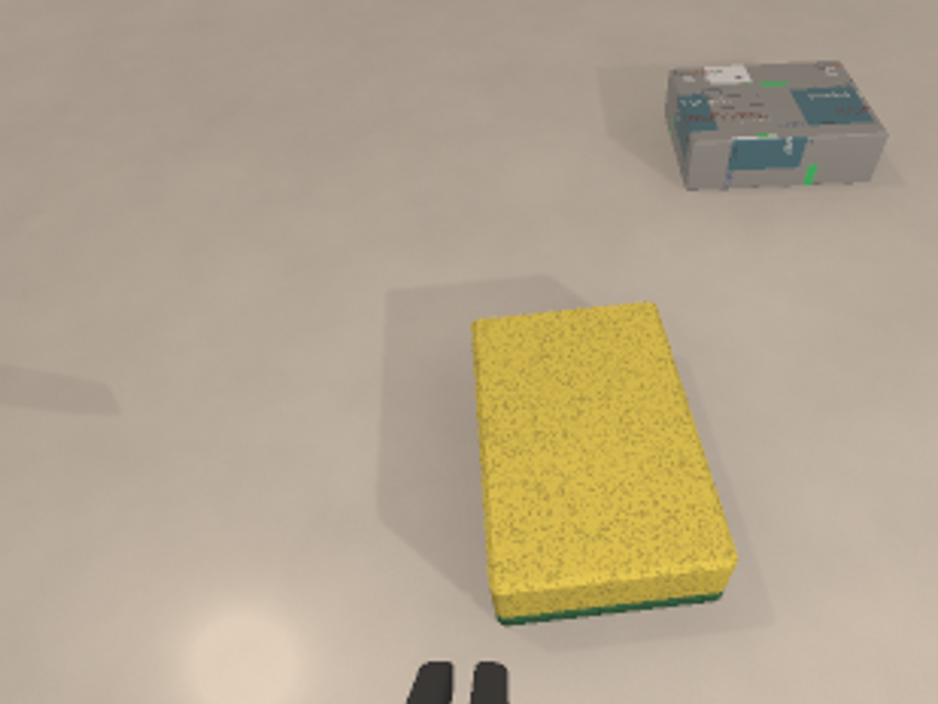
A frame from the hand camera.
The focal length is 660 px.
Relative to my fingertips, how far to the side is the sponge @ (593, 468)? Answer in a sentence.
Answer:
In the left-right direction, the sponge @ (593, 468) is displaced from the claw by 0.029 meters right.
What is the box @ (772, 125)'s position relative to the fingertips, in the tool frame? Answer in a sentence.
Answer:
Along the gripper's own axes, the box @ (772, 125) is offset from the fingertips by 0.124 meters right, 0.131 meters up and 0.233 meters forward.
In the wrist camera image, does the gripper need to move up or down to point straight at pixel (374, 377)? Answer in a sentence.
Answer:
For the fingers to point right at pixel (374, 377), the wrist-cam view says move up.
